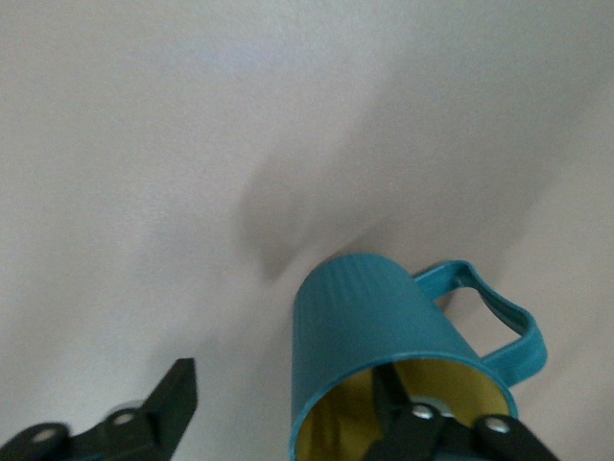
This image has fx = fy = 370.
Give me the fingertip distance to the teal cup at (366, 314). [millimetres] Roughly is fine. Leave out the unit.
49
